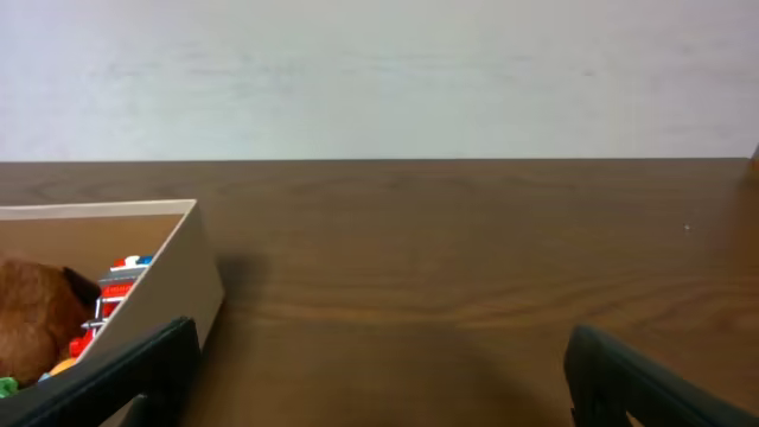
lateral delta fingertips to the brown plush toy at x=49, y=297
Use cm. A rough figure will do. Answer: Left 23 cm
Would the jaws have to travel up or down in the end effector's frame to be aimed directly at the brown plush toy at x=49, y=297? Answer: Down
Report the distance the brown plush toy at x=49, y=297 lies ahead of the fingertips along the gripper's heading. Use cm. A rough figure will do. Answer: About 14 cm
